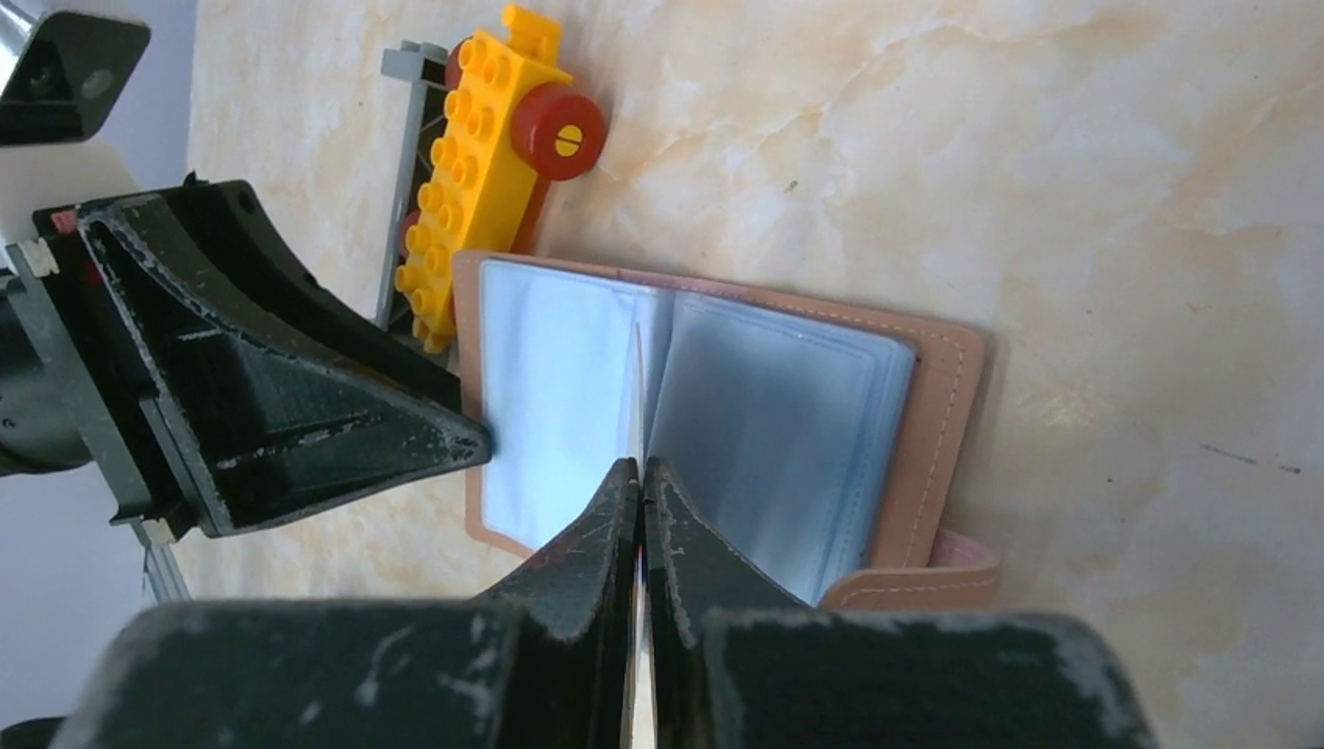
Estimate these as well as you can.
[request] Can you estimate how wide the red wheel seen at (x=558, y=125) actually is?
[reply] 3cm
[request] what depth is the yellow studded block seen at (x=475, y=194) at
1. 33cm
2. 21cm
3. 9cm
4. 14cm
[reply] 2. 21cm
